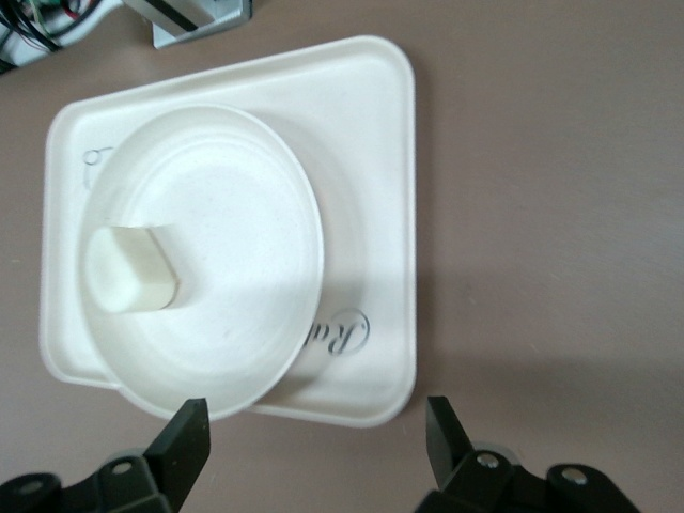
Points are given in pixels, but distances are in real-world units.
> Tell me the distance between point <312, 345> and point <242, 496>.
4.6 inches
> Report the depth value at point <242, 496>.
10.6 inches
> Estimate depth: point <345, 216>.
9.6 inches
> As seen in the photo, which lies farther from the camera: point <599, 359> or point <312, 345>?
Point <312, 345>
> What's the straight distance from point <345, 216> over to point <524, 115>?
4.4 inches
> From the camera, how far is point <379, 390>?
9.1 inches
